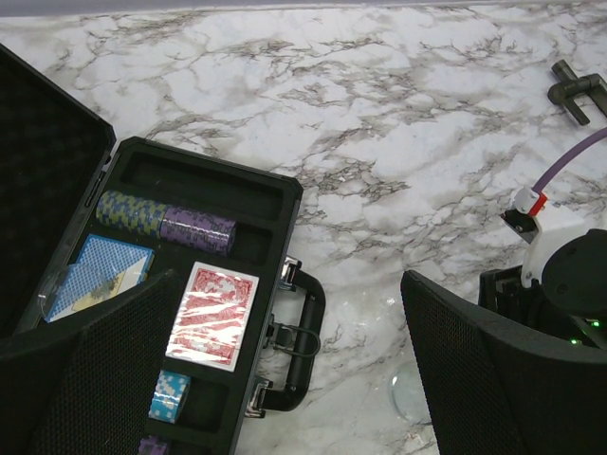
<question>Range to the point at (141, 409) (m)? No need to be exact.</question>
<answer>0.12 m.</answer>
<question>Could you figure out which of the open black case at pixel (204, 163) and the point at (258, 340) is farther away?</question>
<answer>The open black case at pixel (204, 163).</answer>
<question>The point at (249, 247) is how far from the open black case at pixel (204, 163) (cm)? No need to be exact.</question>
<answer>11 cm.</answer>
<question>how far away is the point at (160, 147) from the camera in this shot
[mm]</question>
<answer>412 mm.</answer>
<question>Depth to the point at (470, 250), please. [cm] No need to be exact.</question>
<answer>47 cm.</answer>
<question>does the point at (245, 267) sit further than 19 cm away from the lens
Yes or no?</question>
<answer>Yes.</answer>
